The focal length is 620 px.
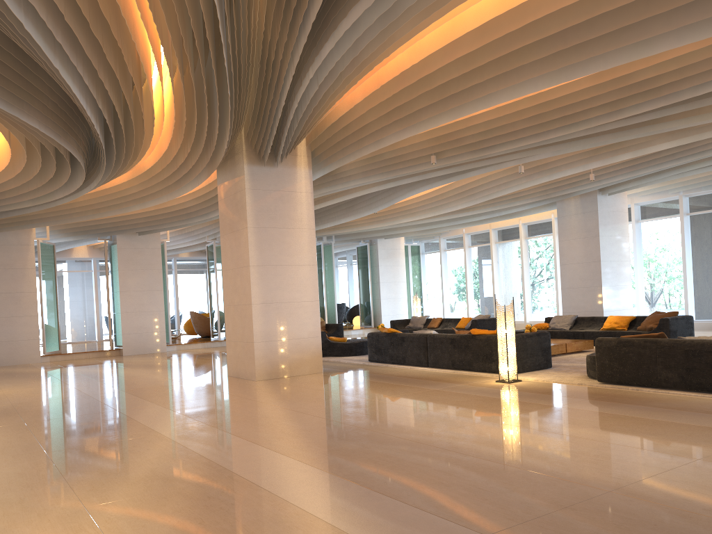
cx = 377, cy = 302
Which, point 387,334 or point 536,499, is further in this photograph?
point 387,334

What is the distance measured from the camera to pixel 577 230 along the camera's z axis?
1573 centimetres

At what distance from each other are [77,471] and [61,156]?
8.13 metres

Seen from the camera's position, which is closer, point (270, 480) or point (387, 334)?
point (270, 480)

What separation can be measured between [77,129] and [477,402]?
6.63m

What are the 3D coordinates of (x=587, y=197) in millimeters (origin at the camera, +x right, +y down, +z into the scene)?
(5268, -2639, 15429)

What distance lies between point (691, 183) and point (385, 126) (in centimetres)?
996

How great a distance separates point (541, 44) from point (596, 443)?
4.20m

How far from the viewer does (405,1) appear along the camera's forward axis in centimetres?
526

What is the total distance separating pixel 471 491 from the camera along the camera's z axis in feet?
12.4

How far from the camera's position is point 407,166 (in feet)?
37.0

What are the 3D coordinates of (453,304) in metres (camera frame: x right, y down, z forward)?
(2.94, 0.09, 23.76)

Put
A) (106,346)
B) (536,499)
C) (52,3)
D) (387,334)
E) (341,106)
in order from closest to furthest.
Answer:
1. (536,499)
2. (52,3)
3. (341,106)
4. (387,334)
5. (106,346)

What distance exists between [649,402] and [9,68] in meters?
7.55

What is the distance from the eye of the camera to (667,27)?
582cm

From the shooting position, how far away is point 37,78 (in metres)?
7.05

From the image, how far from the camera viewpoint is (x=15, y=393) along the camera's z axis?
396 inches

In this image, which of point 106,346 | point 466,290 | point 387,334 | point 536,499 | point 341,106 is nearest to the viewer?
point 536,499

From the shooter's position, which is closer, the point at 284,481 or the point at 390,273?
the point at 284,481

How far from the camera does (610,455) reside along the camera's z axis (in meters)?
4.39

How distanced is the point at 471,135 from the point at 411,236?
14.6 m

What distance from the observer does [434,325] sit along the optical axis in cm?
1766

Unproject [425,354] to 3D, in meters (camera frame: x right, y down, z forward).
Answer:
(0.83, 0.88, 10.49)
